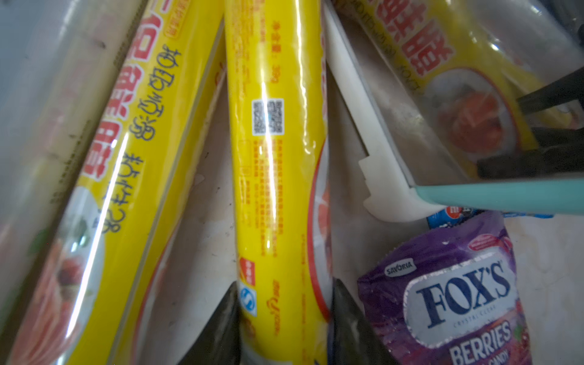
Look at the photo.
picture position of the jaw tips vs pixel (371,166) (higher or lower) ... lower
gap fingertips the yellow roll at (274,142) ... 6.6 cm
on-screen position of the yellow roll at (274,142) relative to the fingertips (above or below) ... above
